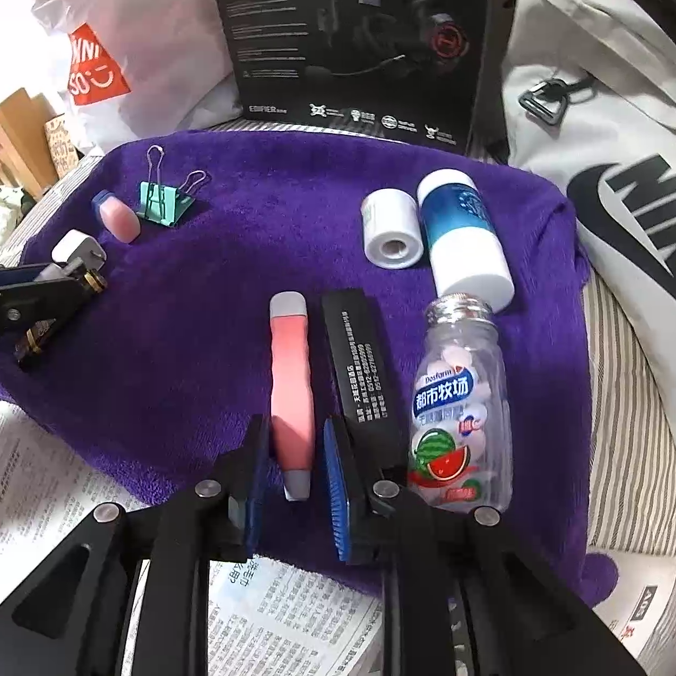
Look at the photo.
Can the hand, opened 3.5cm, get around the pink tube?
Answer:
Yes.
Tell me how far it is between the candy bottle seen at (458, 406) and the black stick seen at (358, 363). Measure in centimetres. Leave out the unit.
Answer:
5
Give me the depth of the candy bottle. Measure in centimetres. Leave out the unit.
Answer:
9
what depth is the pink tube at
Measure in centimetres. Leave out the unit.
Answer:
13
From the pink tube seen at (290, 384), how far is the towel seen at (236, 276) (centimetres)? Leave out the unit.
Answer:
7
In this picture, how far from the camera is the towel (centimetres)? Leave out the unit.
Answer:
17
